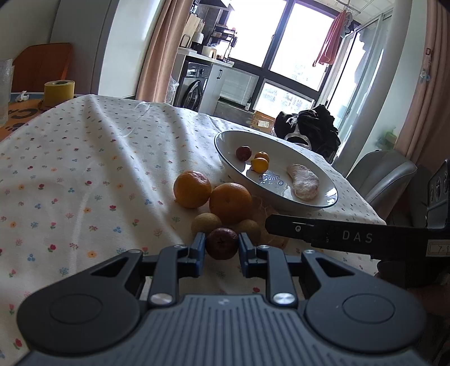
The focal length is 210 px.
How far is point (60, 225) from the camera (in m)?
0.141
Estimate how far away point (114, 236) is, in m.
0.157
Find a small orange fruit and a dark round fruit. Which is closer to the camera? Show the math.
Small orange fruit: at (191, 186), depth ≈ 20.4 cm
Dark round fruit: at (221, 247), depth ≈ 13.2 cm
Depths: 13.2 < 20.4
Closer: dark round fruit
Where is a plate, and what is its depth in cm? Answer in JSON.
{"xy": [286, 200], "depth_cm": 22.1}
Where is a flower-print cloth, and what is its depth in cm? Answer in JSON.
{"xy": [88, 174], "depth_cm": 20.0}
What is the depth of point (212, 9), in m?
2.117
